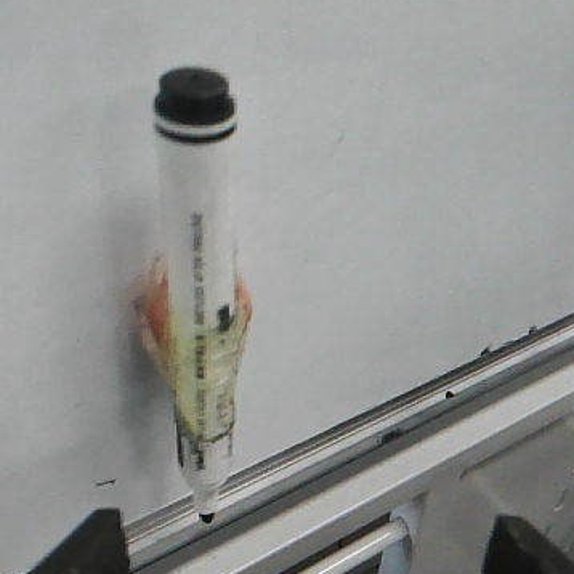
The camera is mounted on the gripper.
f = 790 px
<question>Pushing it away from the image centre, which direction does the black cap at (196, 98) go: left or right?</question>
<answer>left</answer>
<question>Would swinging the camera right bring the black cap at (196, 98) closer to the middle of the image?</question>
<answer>no</answer>
